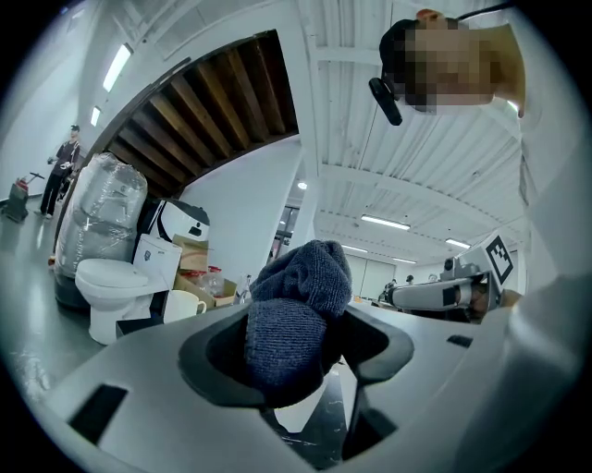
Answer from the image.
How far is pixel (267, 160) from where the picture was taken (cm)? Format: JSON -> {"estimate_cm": 170.9}
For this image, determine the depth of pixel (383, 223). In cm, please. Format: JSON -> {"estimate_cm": 283.1}
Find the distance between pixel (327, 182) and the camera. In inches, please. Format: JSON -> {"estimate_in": 108.0}
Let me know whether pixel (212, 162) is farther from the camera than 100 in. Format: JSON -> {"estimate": false}
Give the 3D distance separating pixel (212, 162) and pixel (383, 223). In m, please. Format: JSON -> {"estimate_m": 3.412}
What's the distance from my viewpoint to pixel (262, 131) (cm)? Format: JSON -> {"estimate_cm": 150.2}
